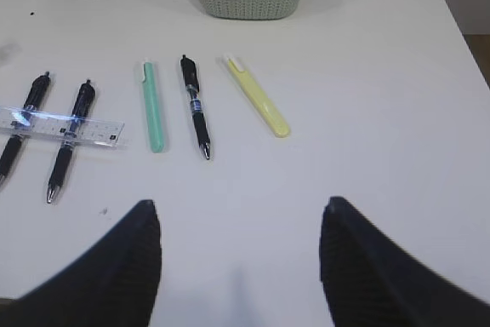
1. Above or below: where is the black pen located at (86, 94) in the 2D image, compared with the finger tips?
above
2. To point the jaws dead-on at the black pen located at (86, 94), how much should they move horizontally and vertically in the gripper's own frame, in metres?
left 0.153 m and down 0.080 m
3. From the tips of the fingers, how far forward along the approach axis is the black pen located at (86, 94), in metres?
about 0.315 m
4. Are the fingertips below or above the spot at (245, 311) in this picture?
above
